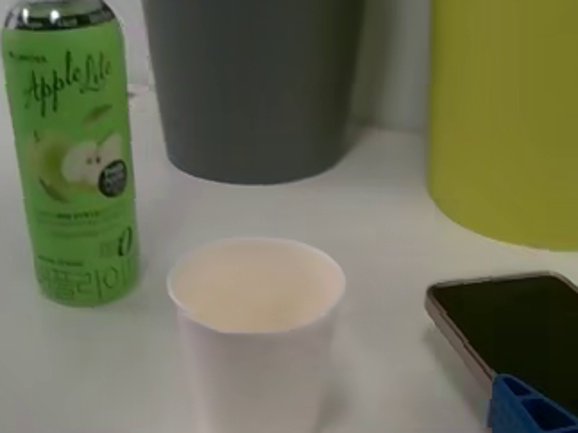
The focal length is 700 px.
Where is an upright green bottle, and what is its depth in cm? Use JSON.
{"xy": [70, 145], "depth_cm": 36.3}
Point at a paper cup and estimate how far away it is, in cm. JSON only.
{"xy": [260, 349], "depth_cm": 25.9}
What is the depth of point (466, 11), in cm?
43.5
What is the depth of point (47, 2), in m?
0.344
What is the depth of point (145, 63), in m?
0.797
